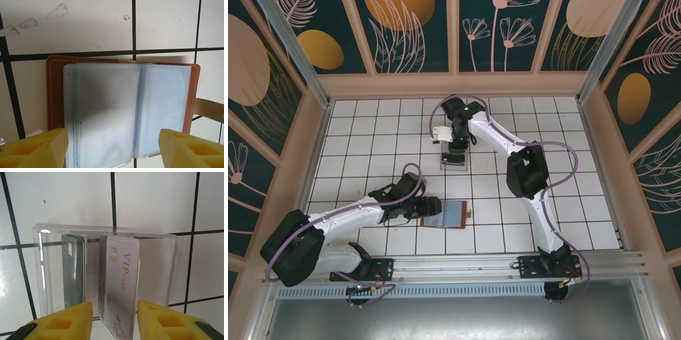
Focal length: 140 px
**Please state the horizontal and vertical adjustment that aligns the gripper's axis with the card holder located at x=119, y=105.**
Right: 0.5 centimeters, up: 1.0 centimeters

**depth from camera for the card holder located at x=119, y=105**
Roughly 10.9 centimeters

